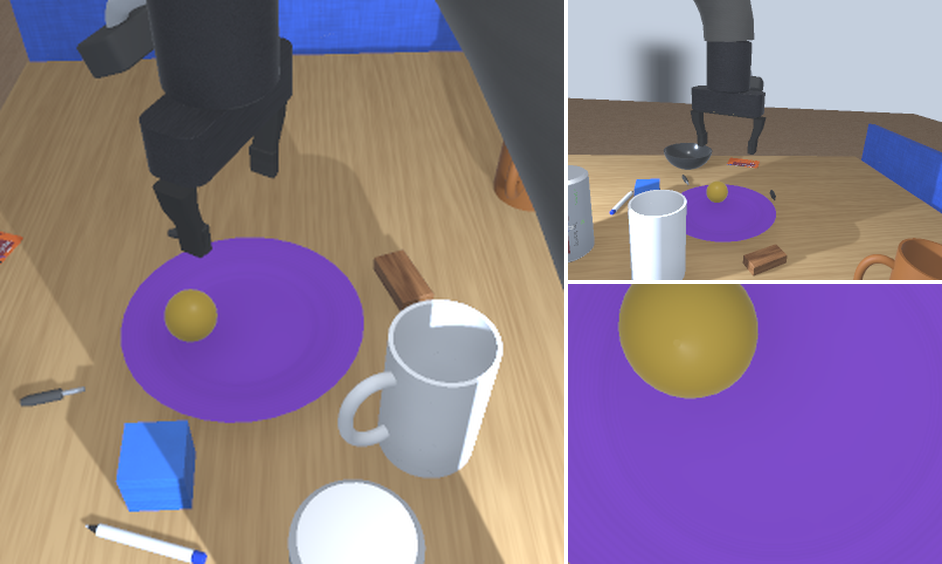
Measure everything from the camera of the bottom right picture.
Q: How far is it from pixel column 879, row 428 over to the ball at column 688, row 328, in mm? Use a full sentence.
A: Measured in 3D, the distance from pixel column 879, row 428 to the ball at column 688, row 328 is 88 mm.
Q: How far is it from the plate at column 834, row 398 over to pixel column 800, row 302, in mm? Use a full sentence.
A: Measured in 3D, the distance from the plate at column 834, row 398 to pixel column 800, row 302 is 37 mm.
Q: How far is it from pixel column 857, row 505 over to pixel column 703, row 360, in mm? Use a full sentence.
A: Measured in 3D, the distance from pixel column 857, row 505 to pixel column 703, row 360 is 95 mm.
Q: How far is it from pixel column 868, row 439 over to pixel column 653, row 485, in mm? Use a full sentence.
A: Measured in 3D, the distance from pixel column 868, row 439 to pixel column 653, row 485 is 85 mm.
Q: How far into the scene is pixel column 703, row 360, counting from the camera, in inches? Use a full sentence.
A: The distance from the camera to pixel column 703, row 360 is 7.3 in.
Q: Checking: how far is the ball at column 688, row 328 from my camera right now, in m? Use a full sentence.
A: The ball at column 688, row 328 appears at a camera distance of 0.181 m.
